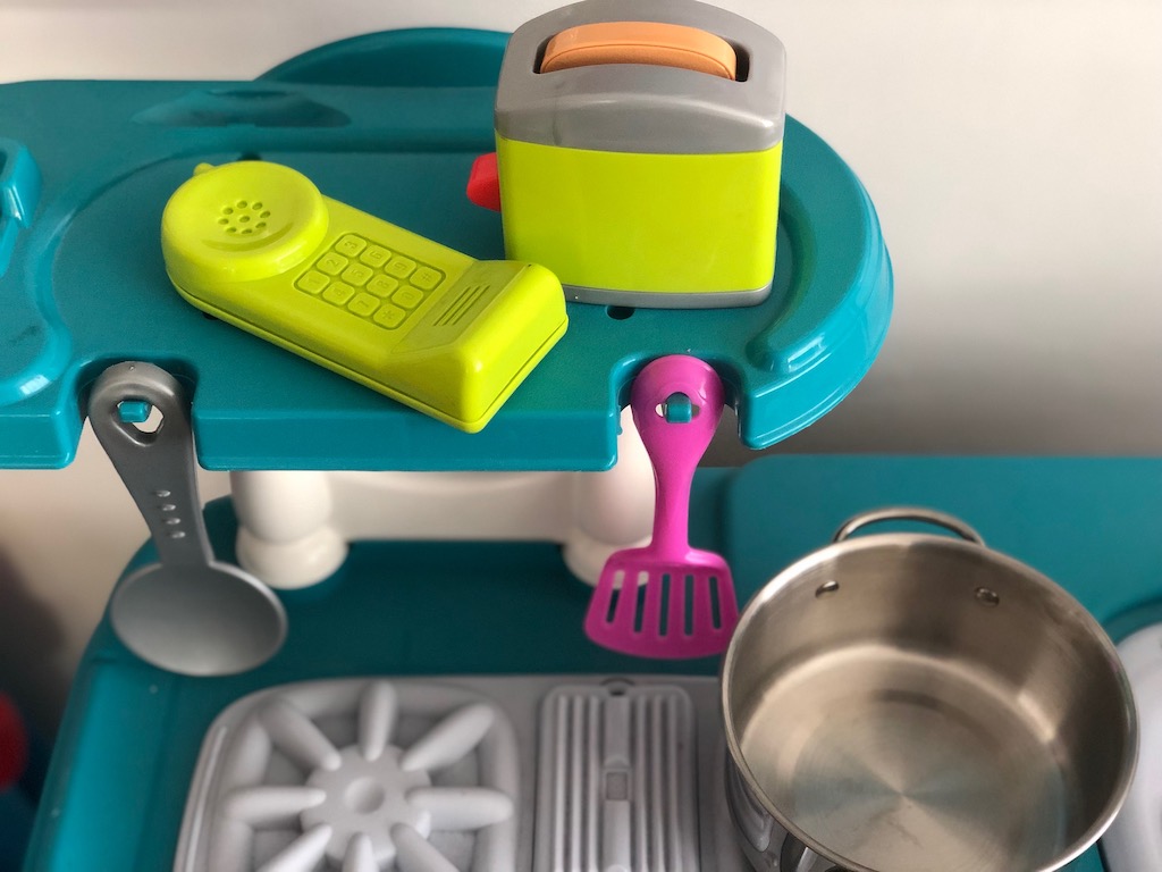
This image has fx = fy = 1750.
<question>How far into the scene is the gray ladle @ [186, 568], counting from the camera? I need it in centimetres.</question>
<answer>77.1 cm, roughly.</answer>
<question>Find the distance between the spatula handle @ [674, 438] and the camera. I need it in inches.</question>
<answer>Around 25.1 in.</answer>
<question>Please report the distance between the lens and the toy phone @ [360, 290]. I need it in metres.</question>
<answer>Its depth is about 0.624 m.</answer>
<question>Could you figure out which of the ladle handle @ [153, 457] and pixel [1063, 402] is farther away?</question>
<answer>Pixel [1063, 402], by depth.</answer>
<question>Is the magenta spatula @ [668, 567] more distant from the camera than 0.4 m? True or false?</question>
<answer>True.</answer>
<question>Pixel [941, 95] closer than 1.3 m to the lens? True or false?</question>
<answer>True.</answer>
